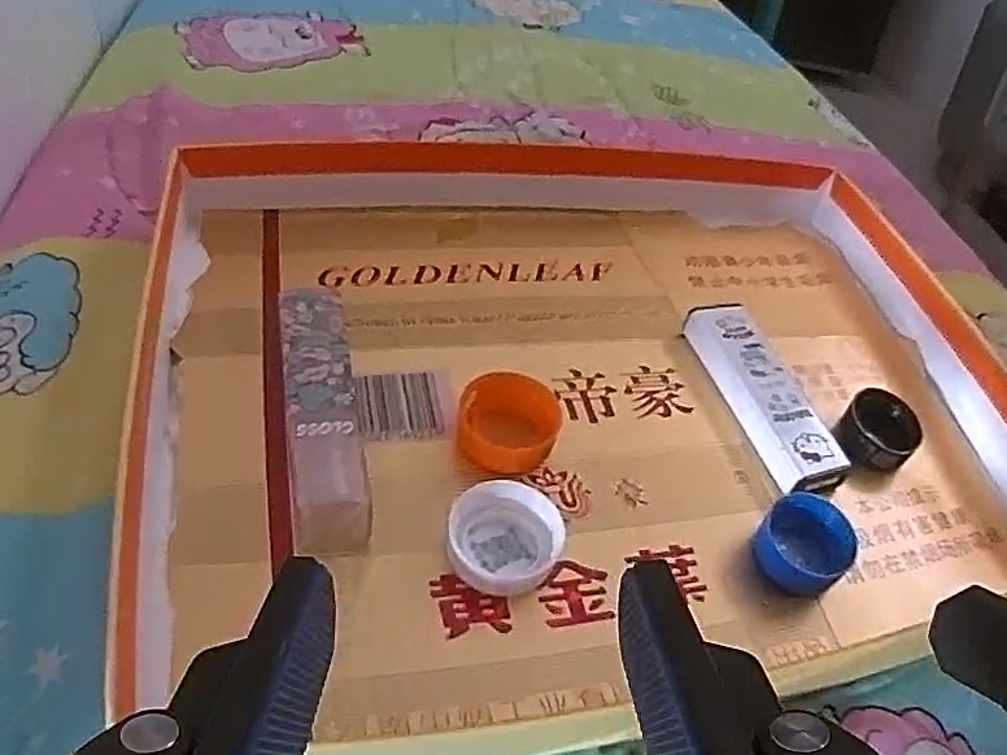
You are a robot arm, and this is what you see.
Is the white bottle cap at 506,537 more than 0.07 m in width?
No
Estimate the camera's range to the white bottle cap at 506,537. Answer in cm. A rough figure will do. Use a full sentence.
From the lens, the white bottle cap at 506,537 is about 21 cm away.
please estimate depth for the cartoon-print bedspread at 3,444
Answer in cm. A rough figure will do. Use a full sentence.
The cartoon-print bedspread at 3,444 is at a depth of 21 cm.
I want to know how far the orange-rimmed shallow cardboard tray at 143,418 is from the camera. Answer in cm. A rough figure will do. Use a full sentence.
The orange-rimmed shallow cardboard tray at 143,418 appears at a camera distance of 20 cm.
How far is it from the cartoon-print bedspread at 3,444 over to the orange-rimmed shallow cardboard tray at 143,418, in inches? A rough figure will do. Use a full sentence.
Between the cartoon-print bedspread at 3,444 and the orange-rimmed shallow cardboard tray at 143,418, the distance is 2 in.
